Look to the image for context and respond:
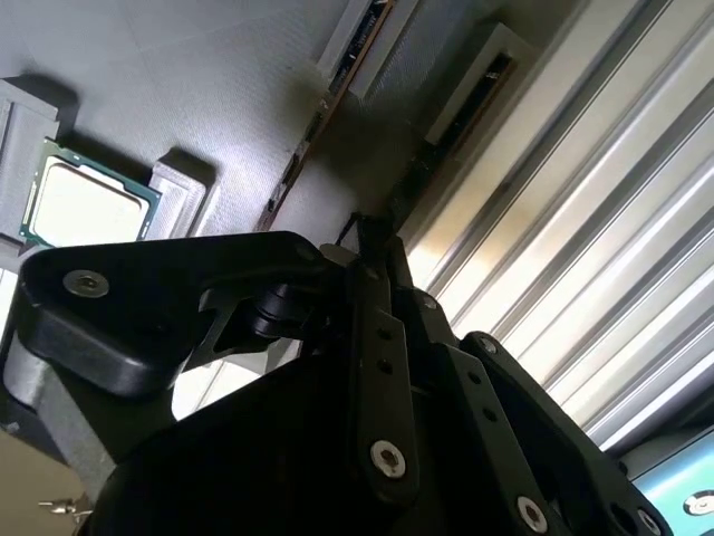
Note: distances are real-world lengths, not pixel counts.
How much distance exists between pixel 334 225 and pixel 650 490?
0.20 meters

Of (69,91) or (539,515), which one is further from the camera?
(69,91)

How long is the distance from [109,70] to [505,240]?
151 millimetres

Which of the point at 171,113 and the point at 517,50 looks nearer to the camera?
the point at 517,50

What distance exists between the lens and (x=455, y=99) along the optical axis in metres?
0.13

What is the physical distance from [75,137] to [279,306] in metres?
0.10

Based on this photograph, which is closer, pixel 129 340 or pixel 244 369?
pixel 129 340

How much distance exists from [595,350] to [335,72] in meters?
0.17

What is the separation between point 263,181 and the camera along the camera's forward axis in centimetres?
15.4

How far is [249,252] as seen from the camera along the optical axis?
100 mm

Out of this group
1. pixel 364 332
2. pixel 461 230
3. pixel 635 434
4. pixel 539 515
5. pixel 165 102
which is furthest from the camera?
pixel 635 434

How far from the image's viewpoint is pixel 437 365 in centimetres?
9.4

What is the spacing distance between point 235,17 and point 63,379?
0.11 m

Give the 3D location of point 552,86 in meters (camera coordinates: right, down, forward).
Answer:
(0.067, -0.062, 0.149)

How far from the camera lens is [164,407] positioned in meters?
0.07

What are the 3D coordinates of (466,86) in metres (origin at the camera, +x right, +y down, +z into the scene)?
(0.032, -0.052, 0.126)

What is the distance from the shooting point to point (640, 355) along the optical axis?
0.21 m

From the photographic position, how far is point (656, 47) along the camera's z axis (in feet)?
0.48

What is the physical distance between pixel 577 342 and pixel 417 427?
0.15 m

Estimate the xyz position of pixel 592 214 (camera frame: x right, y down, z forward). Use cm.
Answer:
(9.3, -2.0, 17.2)

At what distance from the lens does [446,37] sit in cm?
13.8

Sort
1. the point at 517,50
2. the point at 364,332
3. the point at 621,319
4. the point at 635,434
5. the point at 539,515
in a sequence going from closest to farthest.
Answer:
the point at 539,515
the point at 364,332
the point at 517,50
the point at 621,319
the point at 635,434

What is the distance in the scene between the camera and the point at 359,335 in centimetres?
8.7
